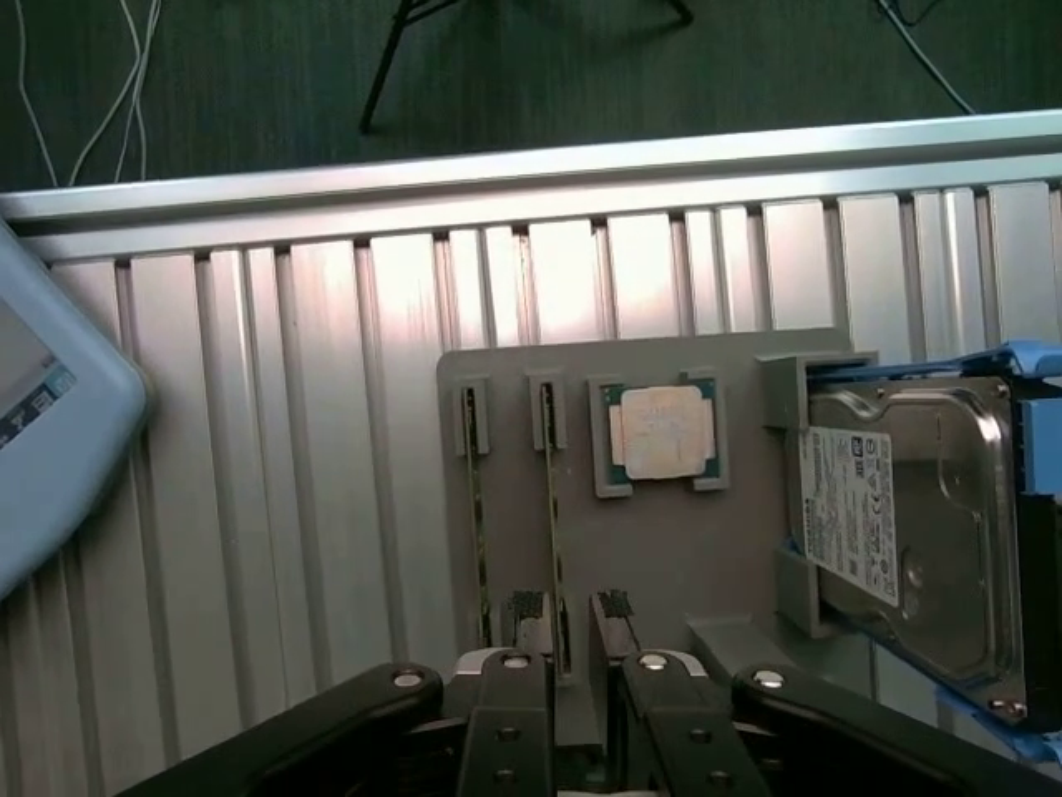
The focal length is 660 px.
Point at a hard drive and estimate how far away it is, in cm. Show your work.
Position in the image: (926, 538)
Edges: (930, 377), (930, 674)
Apparent size = 674 - 377 = 297 px
Actual size ~ 9.8 cm
Distance = focal length * actual size / apparent size = 660 * 9.8 / 297 = 21.8 cm
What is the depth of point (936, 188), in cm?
33.5
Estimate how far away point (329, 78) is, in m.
1.143
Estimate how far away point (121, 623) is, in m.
0.324
